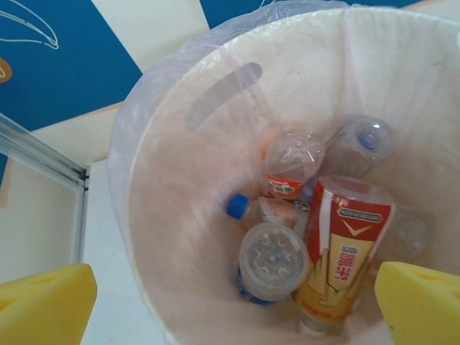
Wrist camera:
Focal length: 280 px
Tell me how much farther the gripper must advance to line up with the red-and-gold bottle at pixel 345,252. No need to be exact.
About 13 cm
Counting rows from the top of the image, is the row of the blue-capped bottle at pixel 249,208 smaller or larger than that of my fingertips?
Smaller
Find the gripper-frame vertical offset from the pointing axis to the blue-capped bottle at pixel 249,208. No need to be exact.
12 cm down
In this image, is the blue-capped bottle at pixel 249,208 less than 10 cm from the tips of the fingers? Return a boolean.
False
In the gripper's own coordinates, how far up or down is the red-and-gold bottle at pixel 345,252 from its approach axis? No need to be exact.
11 cm down
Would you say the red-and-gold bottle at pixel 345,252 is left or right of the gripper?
Right
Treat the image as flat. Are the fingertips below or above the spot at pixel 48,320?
Above
